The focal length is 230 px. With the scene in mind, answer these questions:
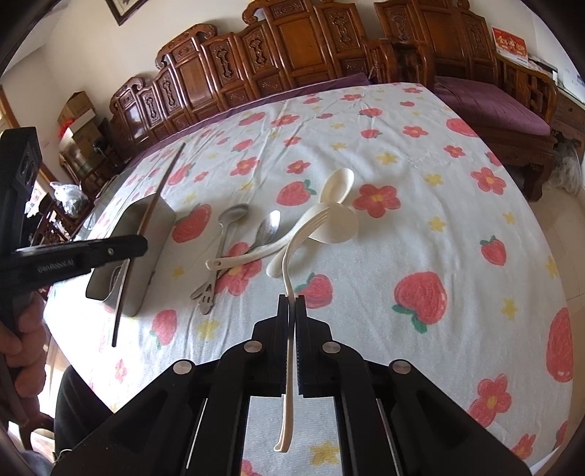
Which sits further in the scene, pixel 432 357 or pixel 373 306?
pixel 373 306

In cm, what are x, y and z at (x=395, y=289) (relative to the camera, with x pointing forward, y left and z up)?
(17.9, -9.0, -3.7)

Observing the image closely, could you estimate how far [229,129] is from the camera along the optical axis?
0.554 metres

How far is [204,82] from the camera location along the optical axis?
1.067 metres

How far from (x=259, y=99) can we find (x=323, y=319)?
4.397 feet

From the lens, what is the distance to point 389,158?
279mm

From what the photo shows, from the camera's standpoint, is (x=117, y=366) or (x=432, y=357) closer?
(x=432, y=357)

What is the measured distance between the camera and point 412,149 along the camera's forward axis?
27.6 cm

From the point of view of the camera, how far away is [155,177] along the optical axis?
547 millimetres

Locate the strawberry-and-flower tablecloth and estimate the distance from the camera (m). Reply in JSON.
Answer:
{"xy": [420, 220], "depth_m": 0.208}

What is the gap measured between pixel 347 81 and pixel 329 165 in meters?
0.906

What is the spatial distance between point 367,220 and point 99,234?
2.394ft

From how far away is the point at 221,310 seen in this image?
0.222 metres

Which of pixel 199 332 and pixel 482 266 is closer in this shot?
pixel 482 266

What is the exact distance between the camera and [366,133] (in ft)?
1.093

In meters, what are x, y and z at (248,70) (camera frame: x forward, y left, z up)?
(0.984, 0.244, 1.015)

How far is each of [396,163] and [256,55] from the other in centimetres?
120.6

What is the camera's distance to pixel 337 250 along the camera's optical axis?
0.725 feet

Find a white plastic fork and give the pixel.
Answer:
(290, 300)
